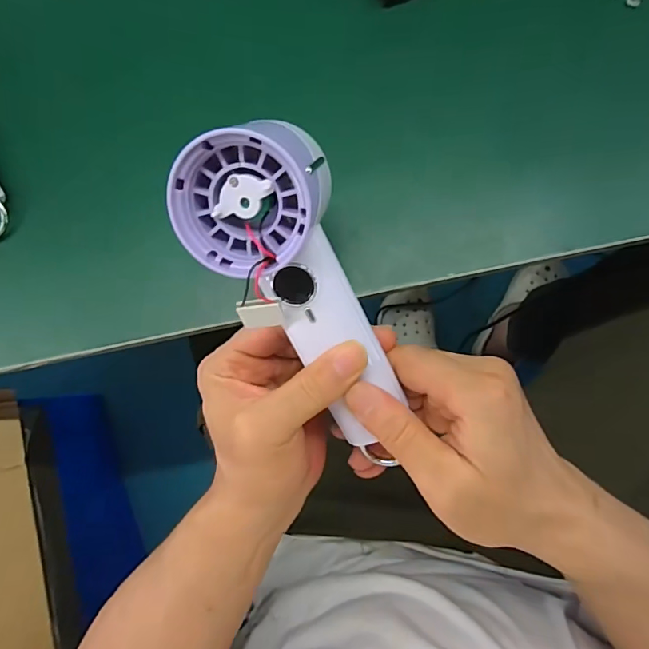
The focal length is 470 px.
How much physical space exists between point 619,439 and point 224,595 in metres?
0.369

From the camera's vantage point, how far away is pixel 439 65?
0.354 m

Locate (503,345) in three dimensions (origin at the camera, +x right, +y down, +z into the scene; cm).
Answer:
(34.8, 4.0, 92.6)

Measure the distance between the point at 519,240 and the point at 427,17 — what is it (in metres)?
0.193

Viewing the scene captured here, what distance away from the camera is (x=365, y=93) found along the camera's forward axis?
359 mm

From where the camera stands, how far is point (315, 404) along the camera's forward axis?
0.752 feet

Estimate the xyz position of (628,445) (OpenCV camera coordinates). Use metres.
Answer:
(0.274, 0.109, 0.436)

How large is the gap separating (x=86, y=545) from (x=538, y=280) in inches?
40.06

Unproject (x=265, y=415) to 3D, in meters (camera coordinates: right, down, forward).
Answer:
(-0.029, 0.044, 0.227)

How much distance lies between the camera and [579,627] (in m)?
0.322

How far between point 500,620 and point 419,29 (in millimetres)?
425

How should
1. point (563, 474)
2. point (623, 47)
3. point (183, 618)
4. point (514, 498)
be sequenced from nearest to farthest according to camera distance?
point (514, 498) → point (563, 474) → point (183, 618) → point (623, 47)

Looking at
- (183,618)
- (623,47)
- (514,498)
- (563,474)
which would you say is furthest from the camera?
(623,47)

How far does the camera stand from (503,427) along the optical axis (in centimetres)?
22.1

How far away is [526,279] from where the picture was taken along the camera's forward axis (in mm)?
1016

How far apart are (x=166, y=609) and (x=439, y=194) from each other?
322 millimetres

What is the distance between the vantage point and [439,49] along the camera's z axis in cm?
35.4

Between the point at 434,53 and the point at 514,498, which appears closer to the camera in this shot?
the point at 514,498

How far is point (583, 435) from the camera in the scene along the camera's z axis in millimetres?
467

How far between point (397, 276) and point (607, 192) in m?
0.157

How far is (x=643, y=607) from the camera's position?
23.6cm

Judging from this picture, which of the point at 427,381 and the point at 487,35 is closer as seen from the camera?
the point at 427,381

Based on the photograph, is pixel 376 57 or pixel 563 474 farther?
pixel 376 57
